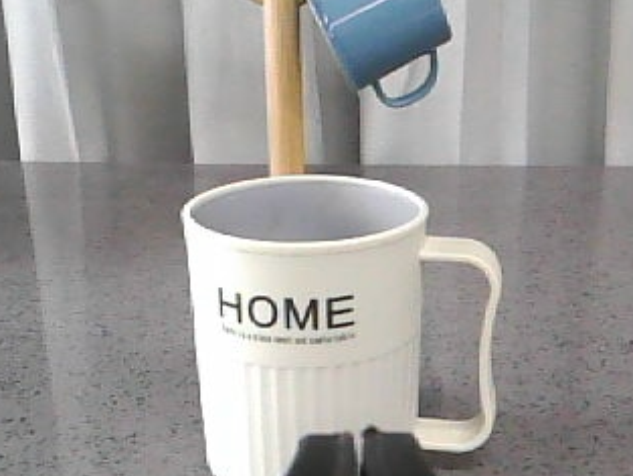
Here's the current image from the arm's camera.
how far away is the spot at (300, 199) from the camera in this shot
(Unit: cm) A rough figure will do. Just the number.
38
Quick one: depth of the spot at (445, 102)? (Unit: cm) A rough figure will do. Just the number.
75
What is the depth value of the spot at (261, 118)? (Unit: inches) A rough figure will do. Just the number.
30
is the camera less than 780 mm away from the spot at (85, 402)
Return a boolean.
true
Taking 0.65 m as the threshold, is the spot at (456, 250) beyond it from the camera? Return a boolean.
false
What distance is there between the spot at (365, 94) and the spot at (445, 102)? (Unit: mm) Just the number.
62
